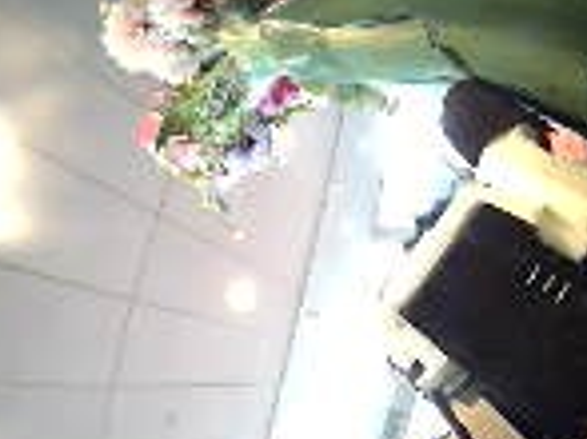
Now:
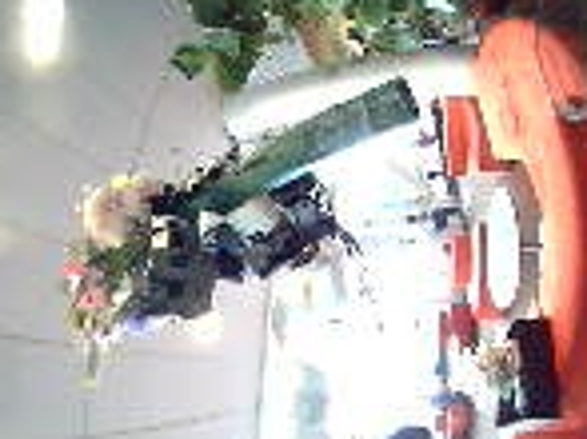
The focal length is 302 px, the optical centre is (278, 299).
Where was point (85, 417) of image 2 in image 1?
[116, 367]
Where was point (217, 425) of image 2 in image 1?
[240, 392]
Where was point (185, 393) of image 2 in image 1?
[215, 356]
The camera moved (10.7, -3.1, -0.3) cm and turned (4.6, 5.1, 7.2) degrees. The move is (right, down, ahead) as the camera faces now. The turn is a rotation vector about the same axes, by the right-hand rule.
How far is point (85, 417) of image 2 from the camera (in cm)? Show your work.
Match in image 1: (116, 367)
Lens distortion: too large to triangulate
Depth by eye ≈ 161.7 cm
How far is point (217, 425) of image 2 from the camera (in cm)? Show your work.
Match in image 1: (240, 392)
Lens distortion: too large to triangulate
Depth by eye ≈ 302.2 cm
